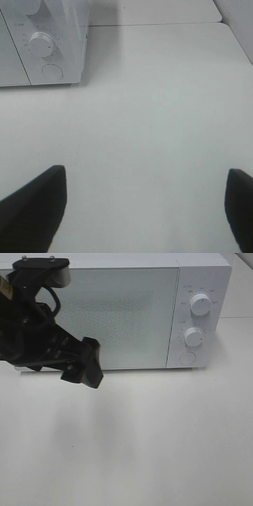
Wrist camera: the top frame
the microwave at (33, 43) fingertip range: 38.0 centimeters
